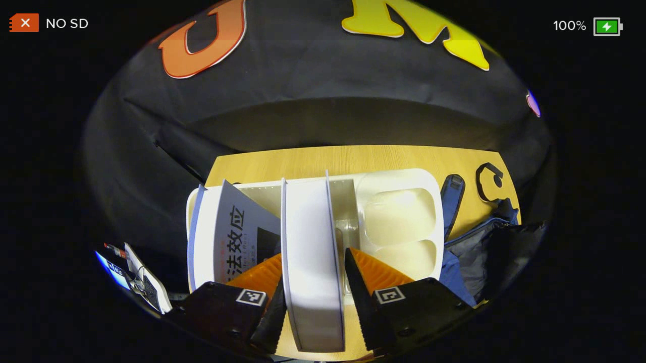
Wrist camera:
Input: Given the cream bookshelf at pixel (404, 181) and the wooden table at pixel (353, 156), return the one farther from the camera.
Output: The wooden table is further away.
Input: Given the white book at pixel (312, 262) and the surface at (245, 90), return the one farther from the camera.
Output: The surface at (245, 90) is further away.
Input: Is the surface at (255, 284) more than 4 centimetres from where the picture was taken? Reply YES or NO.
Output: YES
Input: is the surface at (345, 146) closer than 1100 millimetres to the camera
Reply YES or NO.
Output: YES
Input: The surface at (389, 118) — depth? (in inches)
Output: Looks like 12.7 inches.
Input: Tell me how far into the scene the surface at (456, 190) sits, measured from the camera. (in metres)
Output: Around 0.298 metres.
